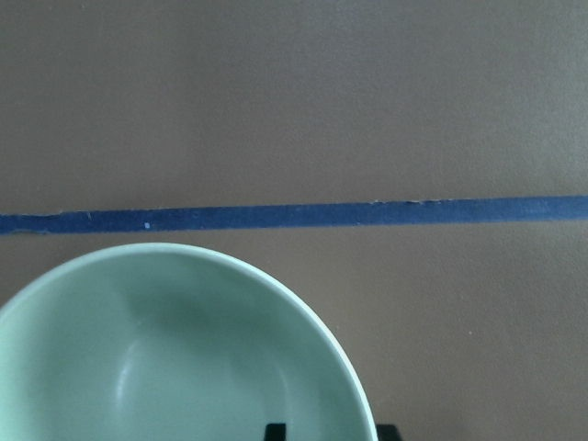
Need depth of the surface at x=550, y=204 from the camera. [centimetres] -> around 17.8 centimetres
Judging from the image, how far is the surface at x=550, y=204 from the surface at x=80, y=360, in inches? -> around 7.9 inches
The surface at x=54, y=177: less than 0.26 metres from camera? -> yep
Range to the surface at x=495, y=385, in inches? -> around 6.9 inches
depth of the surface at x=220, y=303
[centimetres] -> around 16.3 centimetres
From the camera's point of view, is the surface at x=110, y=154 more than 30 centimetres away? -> nope
